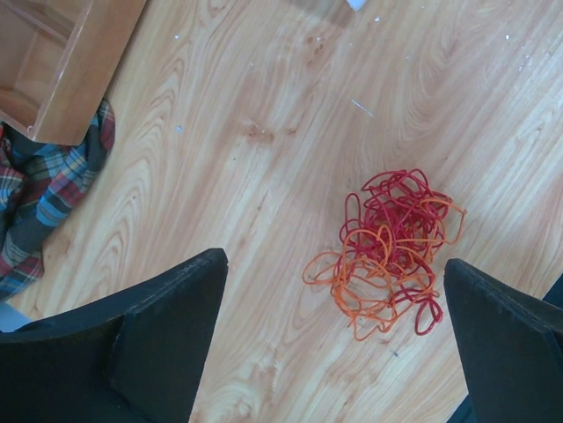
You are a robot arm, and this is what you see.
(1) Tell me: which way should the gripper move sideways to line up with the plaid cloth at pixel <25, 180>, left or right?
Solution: Left
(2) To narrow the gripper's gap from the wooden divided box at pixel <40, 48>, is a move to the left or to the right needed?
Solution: Left
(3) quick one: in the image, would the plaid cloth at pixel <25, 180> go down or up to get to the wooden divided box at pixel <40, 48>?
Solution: Up
